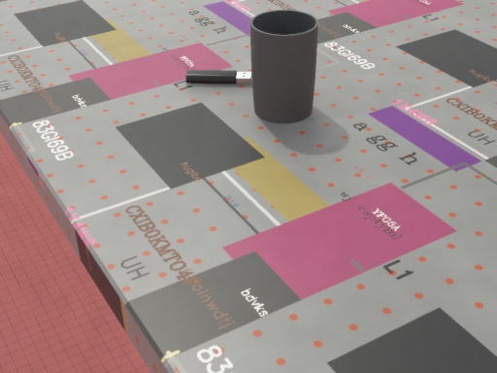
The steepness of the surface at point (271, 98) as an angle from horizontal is 87°.
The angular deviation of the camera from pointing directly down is 55°.
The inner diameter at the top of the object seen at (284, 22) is 4.5 centimeters.
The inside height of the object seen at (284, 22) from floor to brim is 6.2 centimeters.
